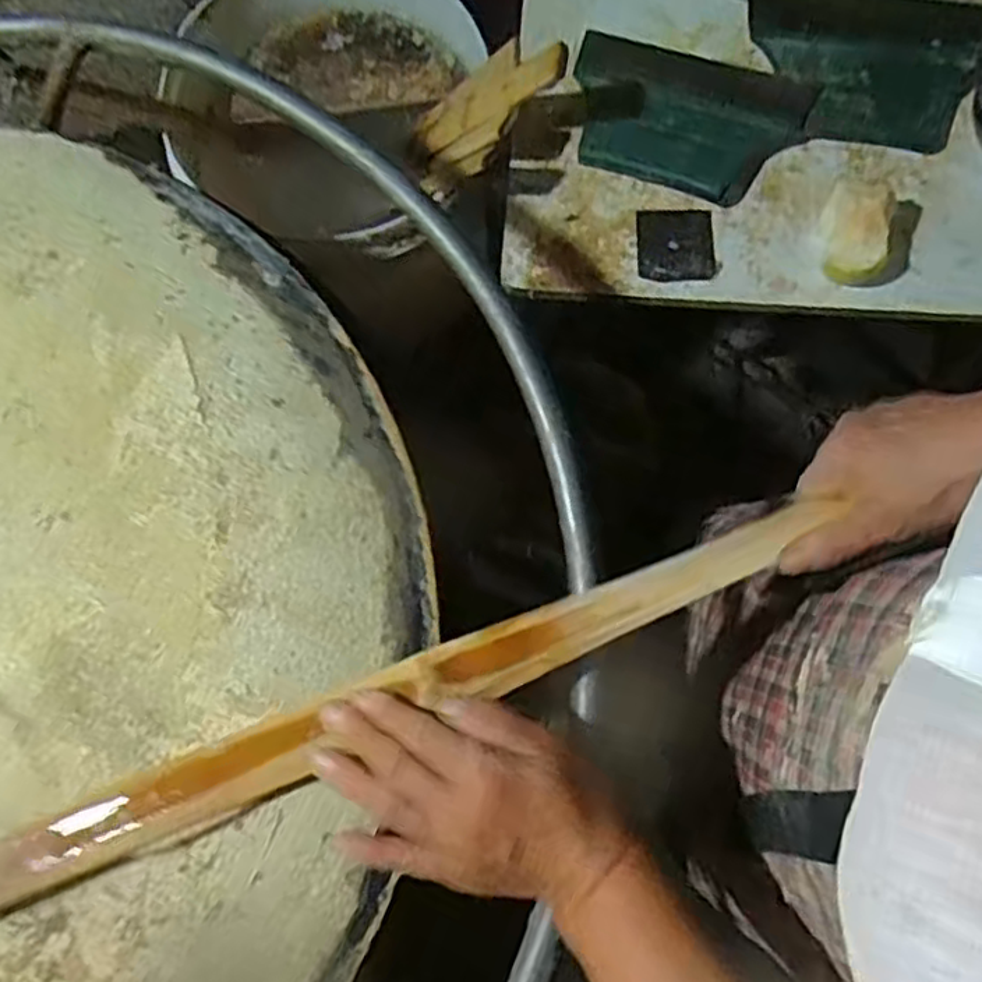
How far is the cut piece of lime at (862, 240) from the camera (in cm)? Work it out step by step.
Endpoints: (857, 181), (857, 286)
Actual size ~ 8.1 cm
Apparent size = 286 - 181 = 105 px
Focal length ~ 850 px
Distance = focal length * actual size / apparent size = 850 * 8.1 / 105 = 65.6 cm
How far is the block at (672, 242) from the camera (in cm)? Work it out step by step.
Endpoints: (636, 246), (714, 246)
Actual size ~ 6.3 cm
Apparent size = 714 - 636 = 78 px
Distance = focal length * actual size / apparent size = 850 * 6.3 / 78 = 68.7 cm
